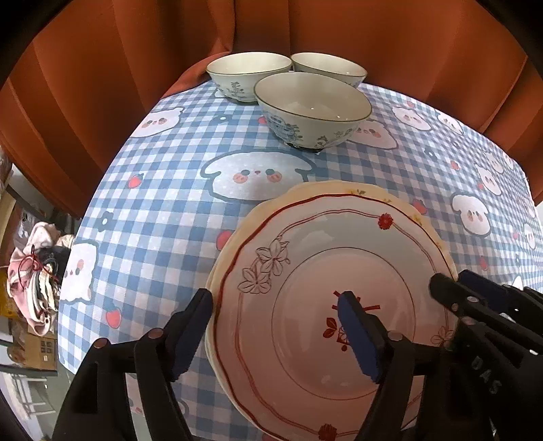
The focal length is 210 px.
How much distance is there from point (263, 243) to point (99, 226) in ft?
0.690

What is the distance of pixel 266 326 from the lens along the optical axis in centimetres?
11.9

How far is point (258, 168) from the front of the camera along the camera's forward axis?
0.219 m

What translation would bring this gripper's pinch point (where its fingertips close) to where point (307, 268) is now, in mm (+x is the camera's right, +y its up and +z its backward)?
(23, 13, -11)

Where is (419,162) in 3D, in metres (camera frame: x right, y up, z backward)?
(0.216, 0.112, -0.241)

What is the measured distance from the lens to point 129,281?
0.533ft

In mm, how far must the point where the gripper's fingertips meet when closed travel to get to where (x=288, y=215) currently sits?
50

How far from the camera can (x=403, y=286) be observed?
13.8cm

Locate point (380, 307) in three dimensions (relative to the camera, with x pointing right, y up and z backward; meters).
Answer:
(0.079, -0.052, -0.134)

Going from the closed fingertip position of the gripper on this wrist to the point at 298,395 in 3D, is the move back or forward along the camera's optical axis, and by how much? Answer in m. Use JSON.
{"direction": "back", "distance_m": 0.031}

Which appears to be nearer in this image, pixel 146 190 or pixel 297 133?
pixel 297 133

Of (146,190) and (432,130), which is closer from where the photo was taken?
(146,190)

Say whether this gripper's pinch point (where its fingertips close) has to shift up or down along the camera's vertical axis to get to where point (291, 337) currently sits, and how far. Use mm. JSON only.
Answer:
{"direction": "down", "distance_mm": 29}

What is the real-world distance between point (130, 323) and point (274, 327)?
13.6 cm

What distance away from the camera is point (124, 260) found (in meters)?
0.171

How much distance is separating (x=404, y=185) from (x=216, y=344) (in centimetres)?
25.7

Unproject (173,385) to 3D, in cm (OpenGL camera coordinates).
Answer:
(-8.4, -12.4, -12.8)

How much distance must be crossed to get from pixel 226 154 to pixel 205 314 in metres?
0.190

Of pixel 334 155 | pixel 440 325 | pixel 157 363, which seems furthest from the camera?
pixel 334 155

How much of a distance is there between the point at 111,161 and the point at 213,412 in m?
0.695

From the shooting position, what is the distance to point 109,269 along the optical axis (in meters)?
0.166

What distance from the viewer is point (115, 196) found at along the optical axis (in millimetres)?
202

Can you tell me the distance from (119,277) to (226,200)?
5.30 inches

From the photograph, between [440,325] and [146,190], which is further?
[146,190]

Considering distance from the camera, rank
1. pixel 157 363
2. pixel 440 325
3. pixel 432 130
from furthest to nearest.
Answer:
pixel 432 130, pixel 440 325, pixel 157 363

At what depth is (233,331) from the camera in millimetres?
106

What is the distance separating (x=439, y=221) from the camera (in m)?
0.199
